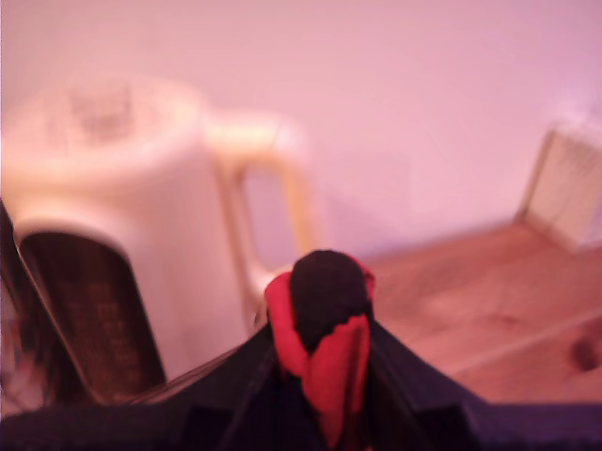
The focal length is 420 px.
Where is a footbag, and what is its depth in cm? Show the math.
Location: (322, 323)
Endpoints: (315, 420), (320, 250)
Span in the image = √((320 - 315)² + (420 - 250)²) = 170 px
Actual span ≈ 4.0 cm
Distance from the camera = focal length × actual span / span in the image = 420 × 4.0 / 170 = 9.9 cm
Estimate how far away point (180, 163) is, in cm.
26.3
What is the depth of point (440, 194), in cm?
53.7
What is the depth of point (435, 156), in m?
0.502
